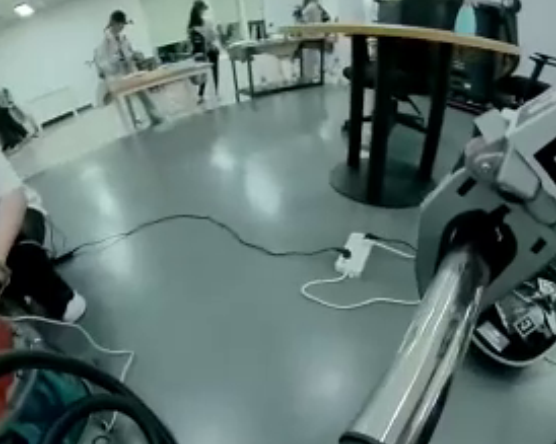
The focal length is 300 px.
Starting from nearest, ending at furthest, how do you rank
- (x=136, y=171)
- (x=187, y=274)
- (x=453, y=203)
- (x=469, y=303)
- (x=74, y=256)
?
(x=469, y=303), (x=453, y=203), (x=187, y=274), (x=74, y=256), (x=136, y=171)

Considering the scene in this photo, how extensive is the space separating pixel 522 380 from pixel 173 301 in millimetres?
1178

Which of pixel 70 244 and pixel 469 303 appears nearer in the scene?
pixel 469 303

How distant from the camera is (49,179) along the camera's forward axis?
241.5cm

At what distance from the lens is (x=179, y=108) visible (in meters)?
3.60

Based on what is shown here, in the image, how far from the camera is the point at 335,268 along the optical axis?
3.665ft

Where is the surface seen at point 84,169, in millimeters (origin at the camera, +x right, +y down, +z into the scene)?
(-1615, -525, 2412)

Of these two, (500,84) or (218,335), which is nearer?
(218,335)

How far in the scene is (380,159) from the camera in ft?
4.55

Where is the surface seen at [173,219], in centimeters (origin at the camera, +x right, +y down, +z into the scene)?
(-51.7, -2.4, 150.8)

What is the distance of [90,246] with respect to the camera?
140.8 centimetres

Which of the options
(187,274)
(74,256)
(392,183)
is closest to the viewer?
(187,274)

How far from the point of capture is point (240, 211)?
1504 mm

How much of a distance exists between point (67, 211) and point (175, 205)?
82.5 cm

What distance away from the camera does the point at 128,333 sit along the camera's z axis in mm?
926

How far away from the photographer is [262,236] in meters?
1.32

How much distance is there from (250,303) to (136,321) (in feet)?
1.35

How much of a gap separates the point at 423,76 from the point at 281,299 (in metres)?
1.79

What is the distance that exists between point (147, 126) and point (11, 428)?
3242mm

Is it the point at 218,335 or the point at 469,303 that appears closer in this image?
the point at 469,303

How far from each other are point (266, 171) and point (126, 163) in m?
1.20

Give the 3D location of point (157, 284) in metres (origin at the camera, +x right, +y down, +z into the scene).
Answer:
(-0.469, 0.229, 1.122)

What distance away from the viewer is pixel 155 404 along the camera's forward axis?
27.75 inches
